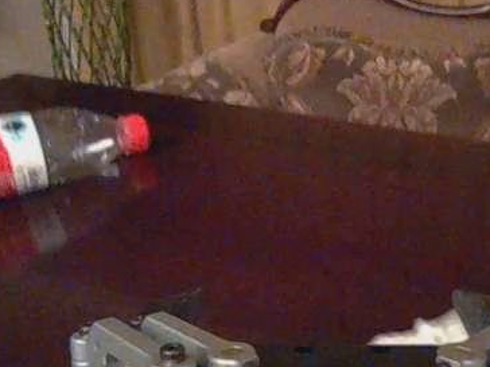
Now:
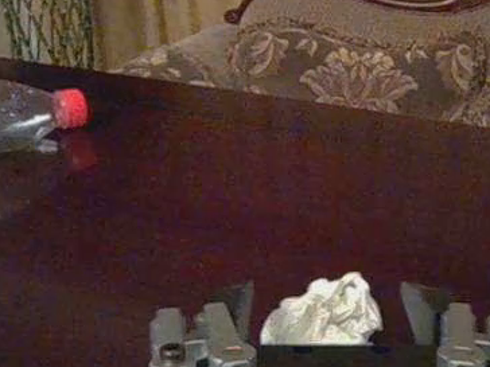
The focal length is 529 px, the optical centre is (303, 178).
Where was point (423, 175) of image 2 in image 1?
[488, 203]
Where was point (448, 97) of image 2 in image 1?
[488, 106]
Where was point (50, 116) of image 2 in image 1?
[114, 142]
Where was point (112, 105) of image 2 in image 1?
[170, 128]
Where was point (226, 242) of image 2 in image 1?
[299, 275]
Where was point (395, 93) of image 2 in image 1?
[433, 102]
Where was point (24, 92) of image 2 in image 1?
[90, 119]
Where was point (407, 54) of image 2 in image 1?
[445, 62]
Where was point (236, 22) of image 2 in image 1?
[272, 31]
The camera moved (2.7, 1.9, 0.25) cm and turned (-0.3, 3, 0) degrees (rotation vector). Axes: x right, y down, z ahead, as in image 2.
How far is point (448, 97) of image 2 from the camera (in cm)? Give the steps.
Same point in image 1: (488, 106)
Lens distortion: small
With the camera's turn undone = (488, 106) rotated by (0.3, -3, 0) degrees = (458, 104)
Disparity in x = 458 − 448 = 10 px
Pixels from centre = 458 − 303 = 155 px
Depth = (focal length × move right − pixels from centre × move ahead) / disparity = (529 × 2.7 − 155 × 0.25) / 10 = (1428.3 − 38.75) / 10 = 1389.55 / 10 = 139.0 cm
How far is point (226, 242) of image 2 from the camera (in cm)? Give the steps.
Same point in image 1: (299, 275)
Lens distortion: small
With the camera's turn undone = (299, 275) rotated by (0.3, -3, 0) degrees = (271, 272)
Disparity in x = 271 − 226 = 45 px
Pixels from centre = 271 − 303 = -32 px
Depth = (focal length × move right − pixels from centre × move ahead) / disparity = (529 × 2.7 − (-32) × 0.25) / 45 = (1428.3 − (-8)) / 45 = 1436.3 / 45 = 31.9 cm
